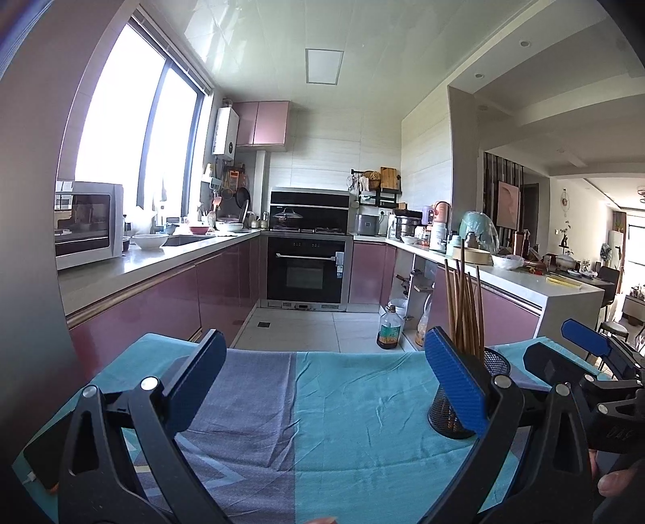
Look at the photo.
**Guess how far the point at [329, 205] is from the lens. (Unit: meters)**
2.73 m

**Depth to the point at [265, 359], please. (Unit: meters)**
0.37 m

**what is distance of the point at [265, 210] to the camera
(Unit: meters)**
2.77 m

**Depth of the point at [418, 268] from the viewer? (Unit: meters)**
1.74 m

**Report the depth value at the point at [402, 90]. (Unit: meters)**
1.91 m

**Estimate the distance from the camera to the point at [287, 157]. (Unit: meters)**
2.73 m

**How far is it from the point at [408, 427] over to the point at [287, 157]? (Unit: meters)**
2.90 m

